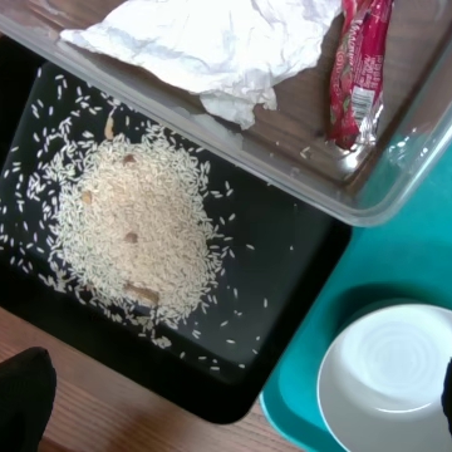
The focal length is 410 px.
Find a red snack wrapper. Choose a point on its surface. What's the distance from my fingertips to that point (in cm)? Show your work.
Where the fingertips would meet: at (250, 368), depth ≈ 9.5 cm
Red snack wrapper: at (357, 74), depth ≈ 24.1 cm
Forward = object depth - fingertip depth = 24.1 - 9.5 = 14.6 cm
Right of the fingertips ≈ 6.2 cm
Down from the fingertips ≈ -12.2 cm
Straight-line distance = √(forward² + right² + down²) = √(14.6² + 6.2² + (-12.2)²) = 20.0 cm
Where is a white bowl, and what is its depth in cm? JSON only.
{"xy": [391, 353], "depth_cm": 30.4}
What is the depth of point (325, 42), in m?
0.272
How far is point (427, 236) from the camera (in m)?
0.292
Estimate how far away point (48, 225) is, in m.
0.329
